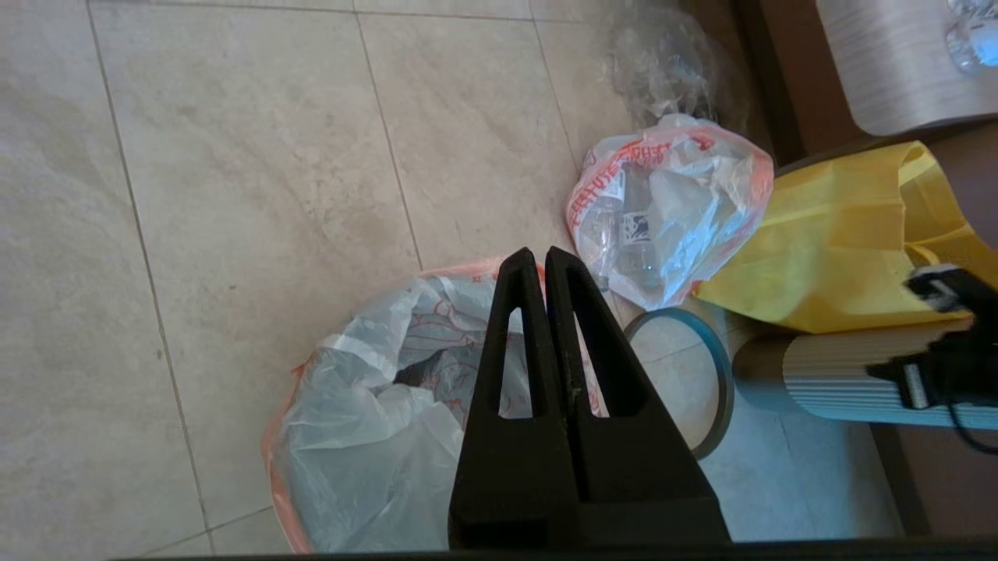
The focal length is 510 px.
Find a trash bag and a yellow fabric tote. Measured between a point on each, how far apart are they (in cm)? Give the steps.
Trash bag: pixel (674, 188), depth ≈ 68.7 cm
Yellow fabric tote: pixel (864, 220), depth ≈ 62.9 cm
Difference across the image ≈ 22.6 cm
Depth difference = 68.7 - 62.9 = 5.8 cm
Straight-line distance = √(difference across the image² + depth difference²) = √(22.6² + 5.8²) = 23.3 cm
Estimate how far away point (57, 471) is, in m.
0.486
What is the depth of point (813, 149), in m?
1.013
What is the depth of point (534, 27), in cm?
85.8
